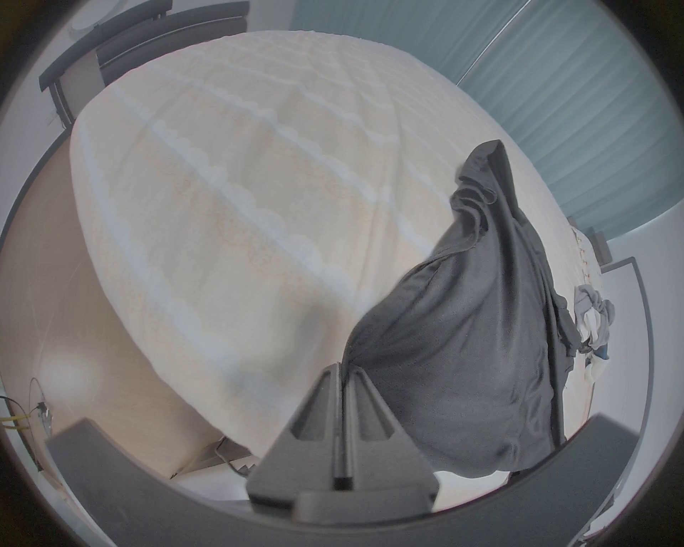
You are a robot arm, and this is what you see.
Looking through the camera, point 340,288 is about 11.3 cm away.
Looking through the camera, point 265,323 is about 9.5 cm away.
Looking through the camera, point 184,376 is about 7.5 cm away.
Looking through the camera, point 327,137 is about 14.5 cm away.
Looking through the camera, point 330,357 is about 10.1 cm away.
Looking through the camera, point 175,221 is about 9.0 cm away.
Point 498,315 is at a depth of 13.5 cm.
